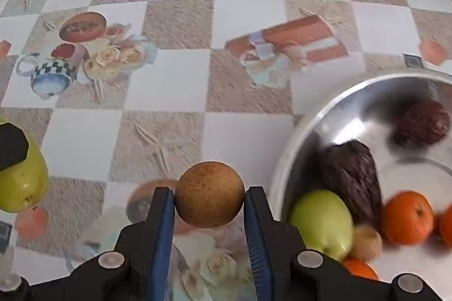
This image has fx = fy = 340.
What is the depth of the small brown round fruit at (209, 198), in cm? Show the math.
Real span: about 2.4 cm
Edge pixels: (209, 161), (209, 227)
Span in the image = 227 - 161 = 66 px
Depth = focal length * real span / span in the image = 340 * 2.4 / 66 = 12.4 cm
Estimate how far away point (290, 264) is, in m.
0.08
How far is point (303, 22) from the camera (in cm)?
27.9
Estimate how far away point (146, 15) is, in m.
0.31
